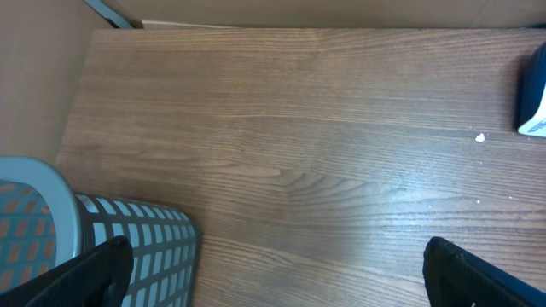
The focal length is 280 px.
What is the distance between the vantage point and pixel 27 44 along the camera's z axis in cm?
49.4

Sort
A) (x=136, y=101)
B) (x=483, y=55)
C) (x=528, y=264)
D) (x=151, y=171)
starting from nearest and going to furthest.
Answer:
1. (x=528, y=264)
2. (x=483, y=55)
3. (x=151, y=171)
4. (x=136, y=101)

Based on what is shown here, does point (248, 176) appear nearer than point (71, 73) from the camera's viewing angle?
Yes

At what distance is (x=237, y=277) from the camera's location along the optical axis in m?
0.428

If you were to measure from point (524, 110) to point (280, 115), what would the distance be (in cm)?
33.8

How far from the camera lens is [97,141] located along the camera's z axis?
1.781 ft

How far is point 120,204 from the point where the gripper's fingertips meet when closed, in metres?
0.247

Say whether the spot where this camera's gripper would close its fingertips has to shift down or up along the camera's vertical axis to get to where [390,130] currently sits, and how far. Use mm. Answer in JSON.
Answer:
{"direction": "up", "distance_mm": 71}

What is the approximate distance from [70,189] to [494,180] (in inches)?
18.96

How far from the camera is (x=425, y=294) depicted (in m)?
0.367

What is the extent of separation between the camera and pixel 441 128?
0.403m

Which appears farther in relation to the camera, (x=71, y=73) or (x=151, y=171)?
(x=71, y=73)

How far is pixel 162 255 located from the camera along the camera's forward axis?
0.318 m

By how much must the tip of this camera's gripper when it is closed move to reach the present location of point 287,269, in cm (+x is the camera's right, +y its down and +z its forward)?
(2.0, 13.8, 31.8)

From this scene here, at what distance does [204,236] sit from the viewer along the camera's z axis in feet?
1.489

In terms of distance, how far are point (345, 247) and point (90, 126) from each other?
0.535 metres

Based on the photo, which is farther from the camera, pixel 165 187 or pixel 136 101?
pixel 136 101

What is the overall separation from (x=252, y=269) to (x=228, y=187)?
136 millimetres

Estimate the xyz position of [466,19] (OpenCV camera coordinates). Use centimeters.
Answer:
(28.5, -20.2, 40.8)

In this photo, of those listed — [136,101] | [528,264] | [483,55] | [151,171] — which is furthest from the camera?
[136,101]

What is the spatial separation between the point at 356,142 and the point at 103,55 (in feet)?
1.800

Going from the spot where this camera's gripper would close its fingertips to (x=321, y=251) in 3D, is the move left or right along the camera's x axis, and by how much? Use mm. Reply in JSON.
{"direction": "right", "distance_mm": 69}

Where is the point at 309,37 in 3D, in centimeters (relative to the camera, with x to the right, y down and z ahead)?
(6.0, -20.5, 48.2)

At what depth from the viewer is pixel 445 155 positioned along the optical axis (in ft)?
1.295

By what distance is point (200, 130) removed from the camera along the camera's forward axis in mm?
494

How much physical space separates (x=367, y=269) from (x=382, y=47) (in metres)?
0.345

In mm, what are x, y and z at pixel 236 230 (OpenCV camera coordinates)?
(-61, 121, 443)
